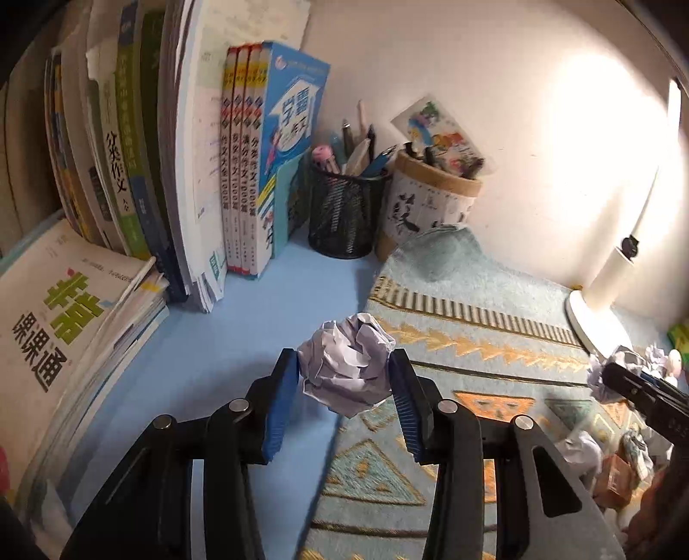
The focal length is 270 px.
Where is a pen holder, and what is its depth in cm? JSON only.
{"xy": [345, 205], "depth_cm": 26.0}
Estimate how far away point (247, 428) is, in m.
0.069
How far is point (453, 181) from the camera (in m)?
0.209
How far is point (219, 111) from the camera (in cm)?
14.5
